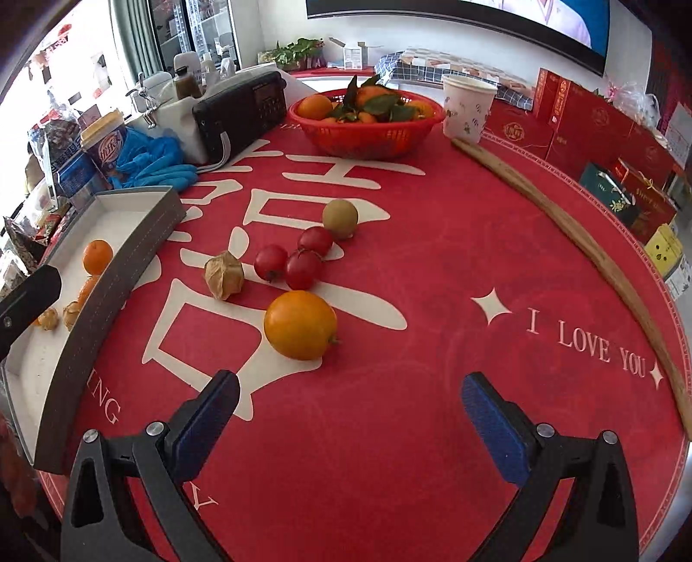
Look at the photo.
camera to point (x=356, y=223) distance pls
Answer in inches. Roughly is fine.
Around 7 in.
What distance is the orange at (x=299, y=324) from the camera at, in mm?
That's 118 mm.
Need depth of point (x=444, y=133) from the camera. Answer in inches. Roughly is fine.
About 11 in from the camera.
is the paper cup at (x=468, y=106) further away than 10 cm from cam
yes
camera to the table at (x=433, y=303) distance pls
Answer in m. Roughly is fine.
Roughly 0.15 m.
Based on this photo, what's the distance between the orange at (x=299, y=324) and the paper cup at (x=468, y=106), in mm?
307 mm
